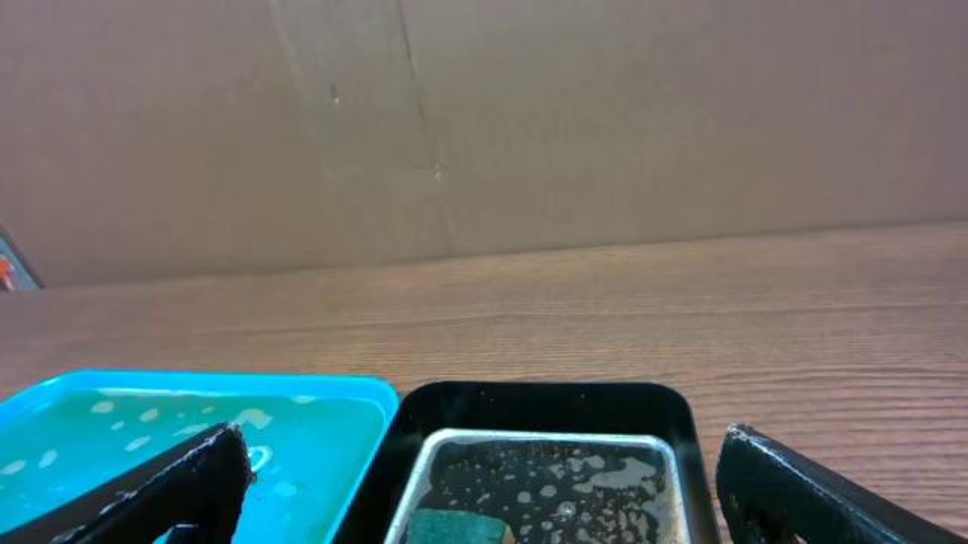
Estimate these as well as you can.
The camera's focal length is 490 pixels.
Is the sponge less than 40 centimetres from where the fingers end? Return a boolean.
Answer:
true
